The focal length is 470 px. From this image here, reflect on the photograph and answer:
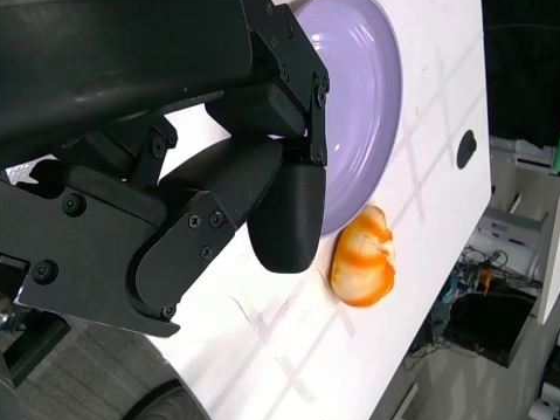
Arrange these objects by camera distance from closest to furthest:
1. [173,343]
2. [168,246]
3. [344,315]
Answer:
[168,246] < [173,343] < [344,315]

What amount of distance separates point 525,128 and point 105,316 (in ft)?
3.625

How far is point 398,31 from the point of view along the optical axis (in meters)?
0.469

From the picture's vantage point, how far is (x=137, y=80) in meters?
0.067

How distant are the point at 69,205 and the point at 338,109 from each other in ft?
1.189

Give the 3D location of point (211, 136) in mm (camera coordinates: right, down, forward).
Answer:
(-48, -51, 317)

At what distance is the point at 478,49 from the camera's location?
25.39 inches

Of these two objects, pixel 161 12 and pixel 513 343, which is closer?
pixel 161 12

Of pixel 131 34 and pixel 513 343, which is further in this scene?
pixel 513 343

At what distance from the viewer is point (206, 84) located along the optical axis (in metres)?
0.080

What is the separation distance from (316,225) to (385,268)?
0.365 m

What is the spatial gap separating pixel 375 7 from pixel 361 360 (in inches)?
17.88

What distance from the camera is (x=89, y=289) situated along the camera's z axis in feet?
0.284

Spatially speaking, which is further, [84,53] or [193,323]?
[193,323]

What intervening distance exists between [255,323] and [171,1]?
0.377 metres

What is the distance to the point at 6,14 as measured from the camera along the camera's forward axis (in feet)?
0.176

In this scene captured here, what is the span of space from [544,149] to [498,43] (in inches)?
10.58

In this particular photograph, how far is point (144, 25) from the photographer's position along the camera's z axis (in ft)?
0.223

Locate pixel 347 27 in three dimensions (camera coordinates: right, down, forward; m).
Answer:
(0.057, -0.155, 0.392)

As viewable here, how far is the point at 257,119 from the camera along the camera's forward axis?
12.9 centimetres

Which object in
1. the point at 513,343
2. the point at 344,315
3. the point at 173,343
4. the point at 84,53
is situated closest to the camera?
the point at 84,53

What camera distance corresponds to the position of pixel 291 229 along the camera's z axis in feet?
0.474

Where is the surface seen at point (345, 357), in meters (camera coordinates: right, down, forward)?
(0.082, 0.187, 0.595)
